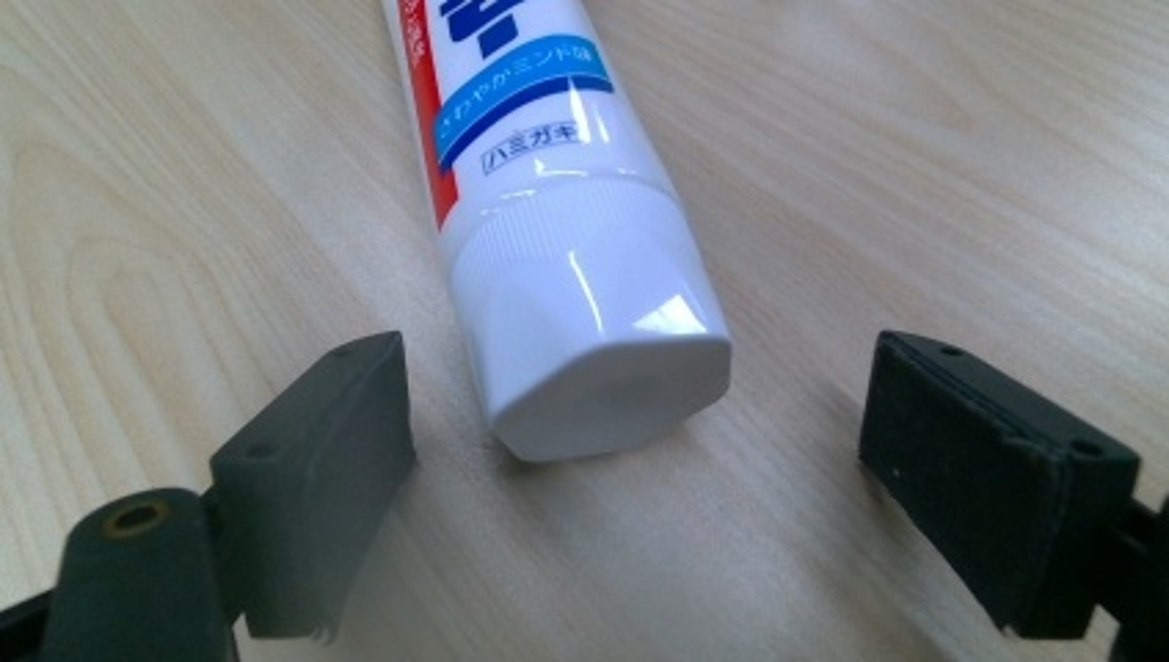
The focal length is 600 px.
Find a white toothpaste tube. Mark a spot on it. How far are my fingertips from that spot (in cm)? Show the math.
Where the fingertips would meet: pixel (630, 365), depth: about 11.2 cm
White toothpaste tube: pixel (591, 315), depth: about 7.0 cm
Ahead = object depth - fingertip depth = 7.0 - 11.2 = -4.2 cm
Right of the fingertips: about -0.8 cm
Down from the fingertips: about -0.8 cm
Straight-line distance = sqrt(ahead^2 + right^2 + down^2) = sqrt((-4.2)^2 + (-0.8)^2 + (-0.8)^2) = 4.3 cm
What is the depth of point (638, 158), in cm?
8.4
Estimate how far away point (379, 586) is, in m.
0.095
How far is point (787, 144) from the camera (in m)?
0.138
